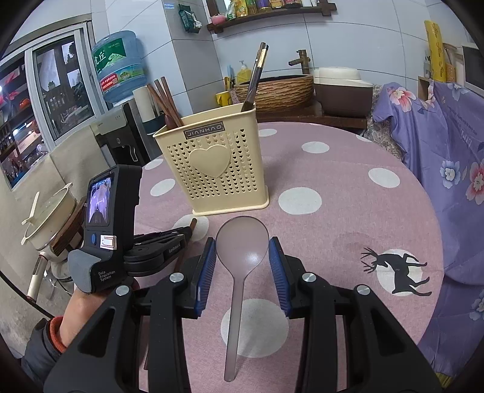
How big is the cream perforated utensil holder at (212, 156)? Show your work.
Actual size ≈ 16.8 cm
Opposite edges: (202, 112), (218, 213)
Size in pixels = √((218 − 202)² + (213 − 112)²) = 102 px
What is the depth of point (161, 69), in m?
0.74
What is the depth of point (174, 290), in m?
0.07
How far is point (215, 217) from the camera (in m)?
0.31
